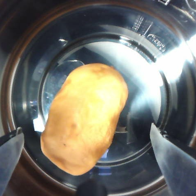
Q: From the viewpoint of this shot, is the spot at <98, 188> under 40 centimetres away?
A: yes
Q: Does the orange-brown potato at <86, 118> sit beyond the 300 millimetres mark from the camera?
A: no
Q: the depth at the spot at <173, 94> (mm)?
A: 191 millimetres
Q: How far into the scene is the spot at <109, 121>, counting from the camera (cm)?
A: 12.8 centimetres
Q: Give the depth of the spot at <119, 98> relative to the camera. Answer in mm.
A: 130 millimetres
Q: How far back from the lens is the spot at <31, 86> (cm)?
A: 19.9 centimetres
